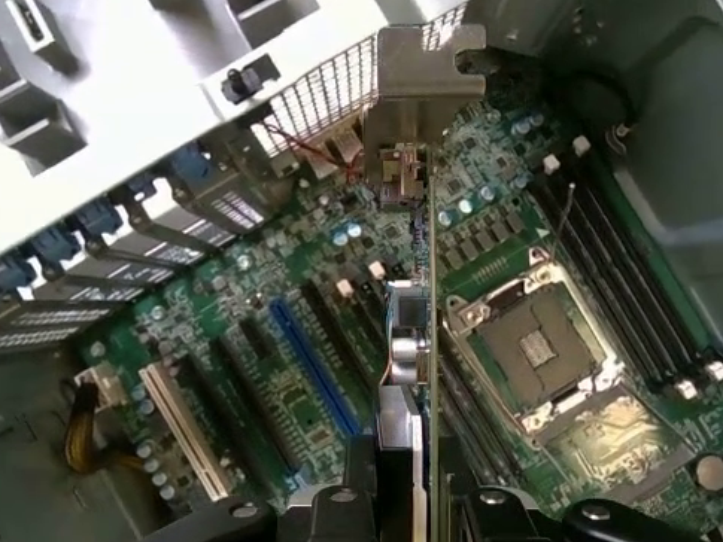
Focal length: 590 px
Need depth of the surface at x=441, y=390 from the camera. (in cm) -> The surface at x=441, y=390 sits about 33.2cm away.
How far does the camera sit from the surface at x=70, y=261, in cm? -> Roughly 23.5cm.
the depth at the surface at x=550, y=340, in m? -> It's 0.336m away.
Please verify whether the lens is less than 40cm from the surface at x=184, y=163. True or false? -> True
